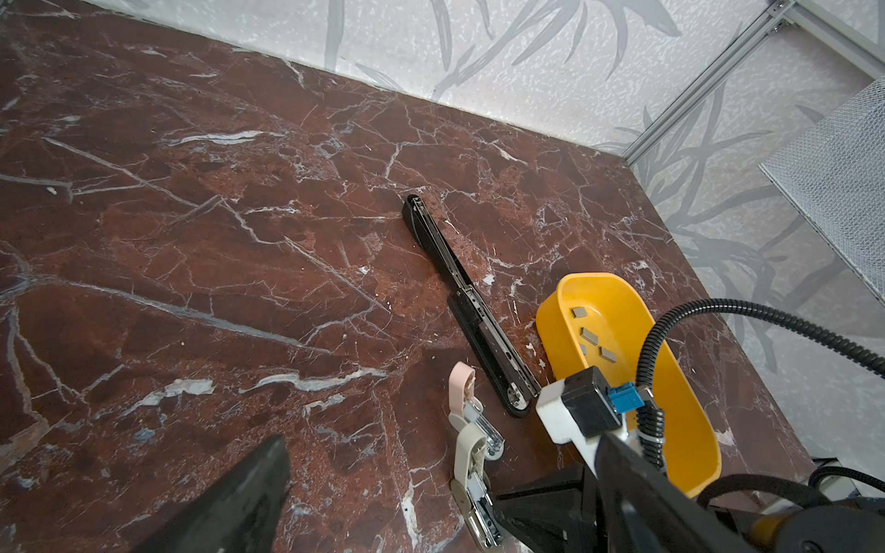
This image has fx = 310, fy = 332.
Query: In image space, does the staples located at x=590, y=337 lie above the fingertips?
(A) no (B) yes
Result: B
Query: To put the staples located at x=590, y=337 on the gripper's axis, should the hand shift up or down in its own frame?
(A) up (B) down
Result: B
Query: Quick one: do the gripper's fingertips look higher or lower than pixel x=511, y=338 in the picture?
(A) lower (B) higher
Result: A
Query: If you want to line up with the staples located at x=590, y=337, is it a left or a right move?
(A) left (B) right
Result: B
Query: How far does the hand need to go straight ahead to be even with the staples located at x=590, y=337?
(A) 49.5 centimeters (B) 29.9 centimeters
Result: B
